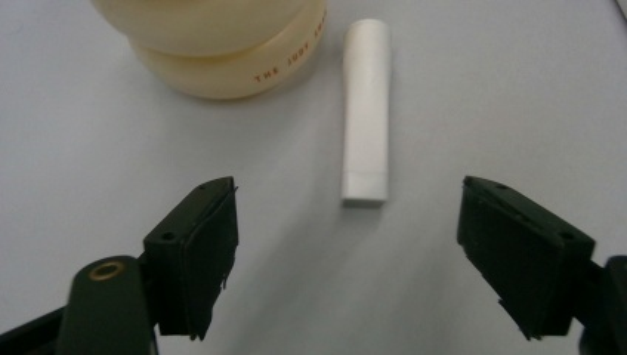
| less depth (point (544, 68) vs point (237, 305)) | Point (237, 305) |
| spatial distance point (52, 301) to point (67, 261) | 17mm |
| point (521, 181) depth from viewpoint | 150mm |
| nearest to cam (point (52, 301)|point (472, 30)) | Point (52, 301) |
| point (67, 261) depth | 146mm |
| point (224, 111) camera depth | 167mm |
